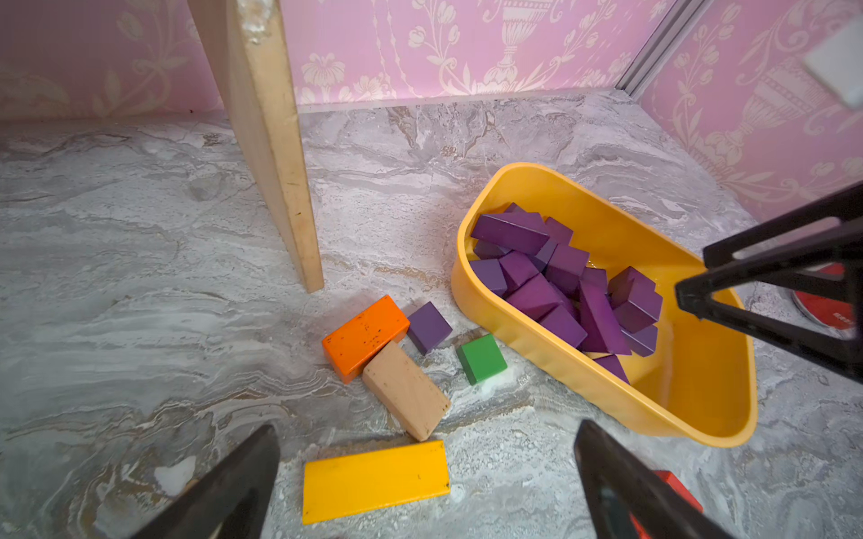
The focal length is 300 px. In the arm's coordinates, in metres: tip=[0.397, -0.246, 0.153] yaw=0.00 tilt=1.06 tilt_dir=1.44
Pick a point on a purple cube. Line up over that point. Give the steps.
Purple cube: pixel (429, 327)
Going straight down, the gripper lands at: (385, 456)
Gap right in the picture ~ 0.029 m
Gap up in the picture ~ 0.085 m
Picture right, in the arm's axes = (cos(yaw), sin(yaw)) = (cos(0.00), sin(0.00)) = (1.000, 0.000)
Picture up, in the arm's axes = (-sin(yaw), cos(yaw)) = (0.000, 1.000)
Move = gap right * picture right + gap up * picture up = 0.029 * (1.000, 0.000) + 0.085 * (0.000, 1.000) = (0.029, 0.085) m
New position = tip + move = (0.397, -0.246) + (0.029, 0.085) = (0.426, -0.161) m
Length of the move = sqrt(0.029**2 + 0.085**2) = 0.090 m
Lined up to begin with (within 0.02 m)? 0.090 >= 0.02, so no
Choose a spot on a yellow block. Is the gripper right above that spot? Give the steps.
Yellow block: pixel (376, 480)
Going straight down, the gripper lands at: (385, 456)
Gap right in the picture ~ -0.005 m
Gap up in the picture ~ -0.013 m
Picture right, in the arm's axes = (cos(yaw), sin(yaw)) = (cos(0.00), sin(0.00)) = (1.000, 0.000)
Picture up, in the arm's axes = (-sin(yaw), cos(yaw)) = (0.000, 1.000)
Move = gap right * picture right + gap up * picture up = -0.005 * (1.000, 0.000) + (-0.013) * (0.000, 1.000) = (-0.005, -0.013) m
New position = tip + move = (0.397, -0.246) + (-0.005, -0.013) = (0.392, -0.259) m
Length of the move = sqrt((-0.005)**2 + (-0.013)**2) = 0.014 m
Lined up (within 0.02 m)? 0.014 < 0.02, so yes
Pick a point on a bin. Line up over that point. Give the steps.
Bin: pixel (701, 397)
Going straight down, the gripper lands at: (385, 456)
Gap right in the picture ~ 0.251 m
Gap up in the picture ~ 0.039 m
Picture right, in the arm's axes = (cos(yaw), sin(yaw)) = (cos(0.00), sin(0.00)) = (1.000, 0.000)
Picture up, in the arm's axes = (-sin(yaw), cos(yaw)) = (0.000, 1.000)
Move = gap right * picture right + gap up * picture up = 0.251 * (1.000, 0.000) + 0.039 * (0.000, 1.000) = (0.251, 0.039) m
New position = tip + move = (0.397, -0.246) + (0.251, 0.039) = (0.648, -0.207) m
Length of the move = sqrt(0.251**2 + 0.039**2) = 0.254 m
Lined up to begin with (within 0.02 m)? 0.254 >= 0.02, so no
